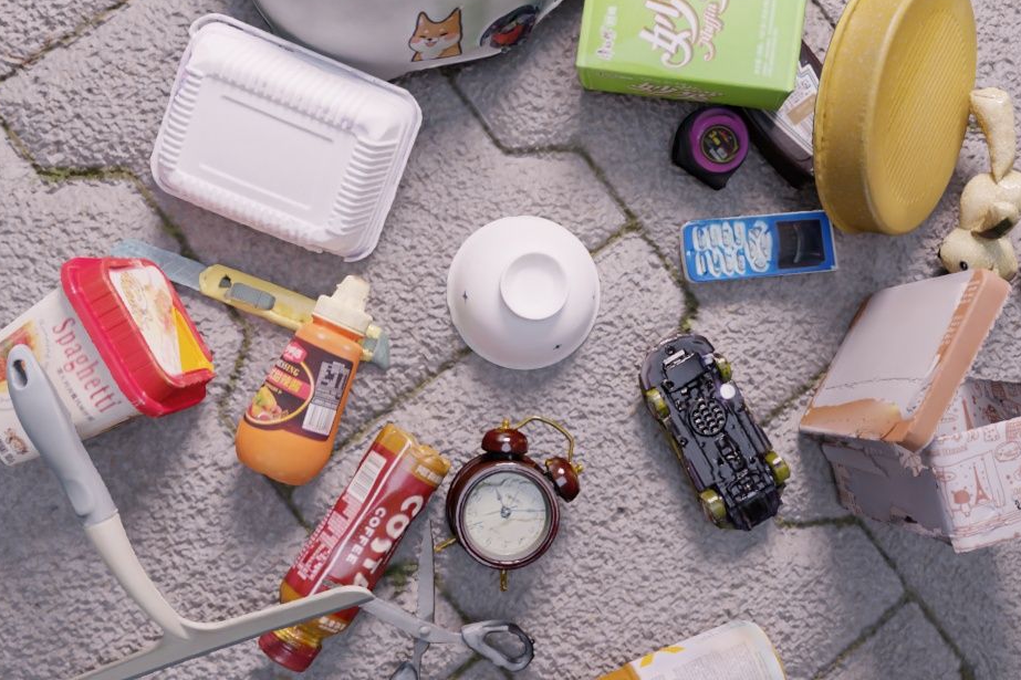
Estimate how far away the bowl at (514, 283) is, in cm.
74.5
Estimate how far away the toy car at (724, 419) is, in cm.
76.5
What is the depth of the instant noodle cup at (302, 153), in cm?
70.8
